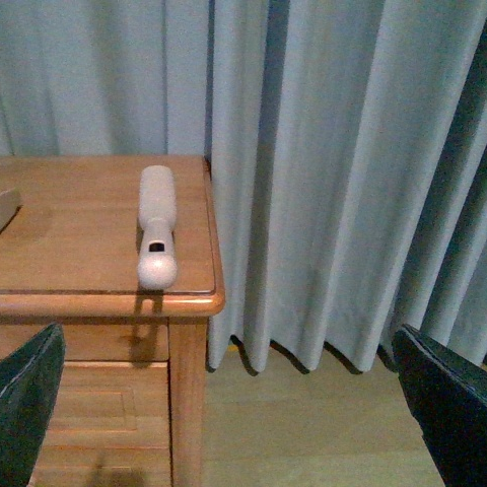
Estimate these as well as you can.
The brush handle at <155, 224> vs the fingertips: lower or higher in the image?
higher
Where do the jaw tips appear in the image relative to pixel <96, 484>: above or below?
above
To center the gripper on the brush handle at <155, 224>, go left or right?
left
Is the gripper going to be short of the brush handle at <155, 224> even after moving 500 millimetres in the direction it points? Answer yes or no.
no
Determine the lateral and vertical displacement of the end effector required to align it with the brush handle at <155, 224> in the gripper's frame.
left: 39 millimetres; down: 81 millimetres
